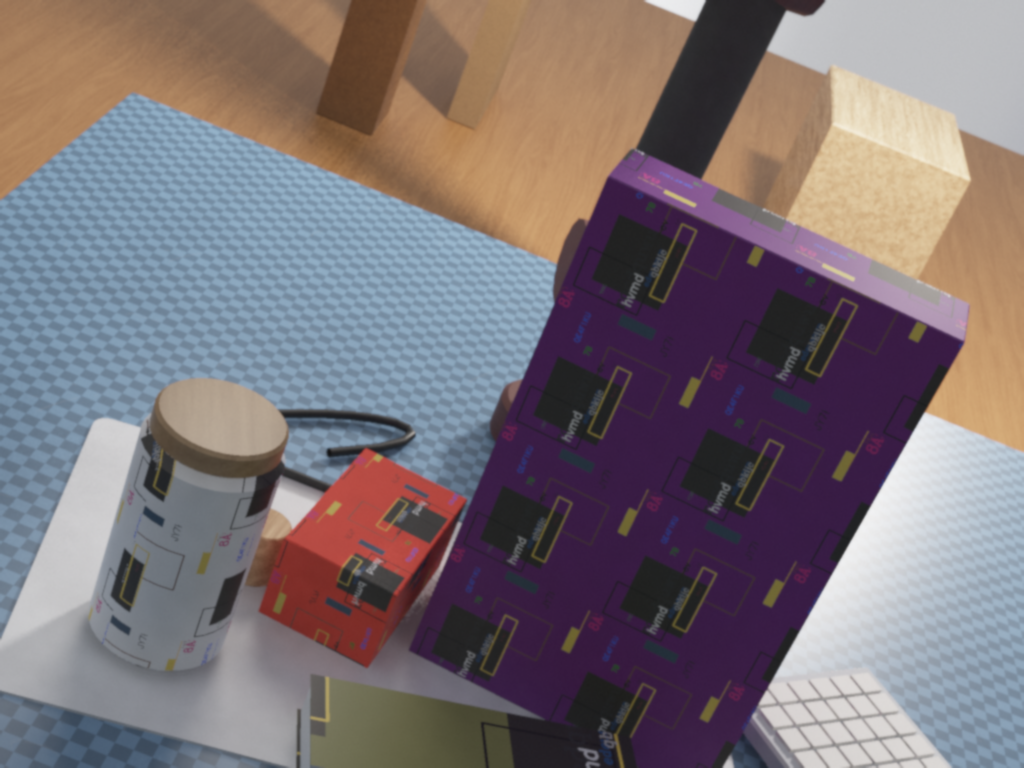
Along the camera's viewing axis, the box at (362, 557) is ninety-six centimetres out.
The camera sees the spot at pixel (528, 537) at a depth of ninety-four centimetres.
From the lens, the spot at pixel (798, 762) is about one hundred one centimetres away.
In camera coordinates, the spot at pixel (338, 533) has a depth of ninety-seven centimetres.
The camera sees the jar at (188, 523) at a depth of eighty-five centimetres.
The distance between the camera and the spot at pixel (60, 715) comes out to eighty-six centimetres.
